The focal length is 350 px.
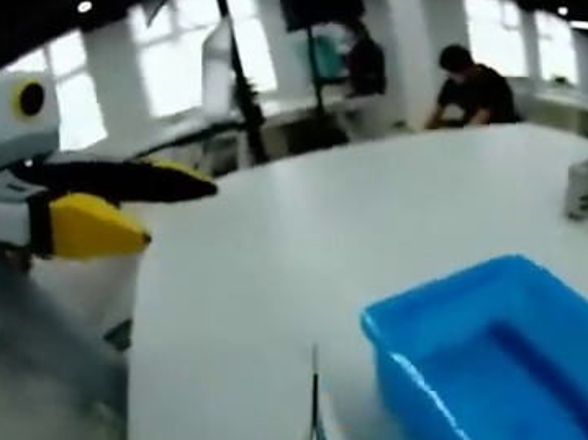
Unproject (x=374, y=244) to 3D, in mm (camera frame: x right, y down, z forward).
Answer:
(81, 24, 346)

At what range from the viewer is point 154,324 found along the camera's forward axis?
28.5 centimetres

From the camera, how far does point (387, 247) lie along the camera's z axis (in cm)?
33.6

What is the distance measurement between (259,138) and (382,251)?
2.191 ft

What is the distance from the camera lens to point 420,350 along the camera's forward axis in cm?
18.8

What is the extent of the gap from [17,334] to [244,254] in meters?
0.248

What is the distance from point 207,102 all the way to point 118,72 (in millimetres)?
3234

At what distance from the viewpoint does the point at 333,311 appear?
0.851 ft

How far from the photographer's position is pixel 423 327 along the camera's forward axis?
18.3 cm

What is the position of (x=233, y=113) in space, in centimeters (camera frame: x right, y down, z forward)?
(-13.8, -24.7, 76.2)

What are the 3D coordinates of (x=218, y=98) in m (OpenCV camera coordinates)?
(-0.185, -0.305, 0.811)

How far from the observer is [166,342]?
0.258m

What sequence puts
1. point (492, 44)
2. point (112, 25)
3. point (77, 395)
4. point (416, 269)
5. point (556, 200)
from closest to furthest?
point (77, 395), point (416, 269), point (556, 200), point (112, 25), point (492, 44)

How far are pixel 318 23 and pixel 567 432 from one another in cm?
189.7

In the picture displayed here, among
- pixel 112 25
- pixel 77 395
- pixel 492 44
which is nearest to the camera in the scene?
pixel 77 395

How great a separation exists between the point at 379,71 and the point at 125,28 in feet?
9.419

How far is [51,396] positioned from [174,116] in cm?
389.6

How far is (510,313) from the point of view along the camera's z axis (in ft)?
0.636

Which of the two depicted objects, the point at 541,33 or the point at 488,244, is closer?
the point at 488,244

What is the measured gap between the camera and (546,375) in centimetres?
15.4

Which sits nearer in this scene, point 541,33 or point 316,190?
point 316,190

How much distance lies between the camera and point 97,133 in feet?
11.260

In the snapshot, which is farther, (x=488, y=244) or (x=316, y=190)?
(x=316, y=190)
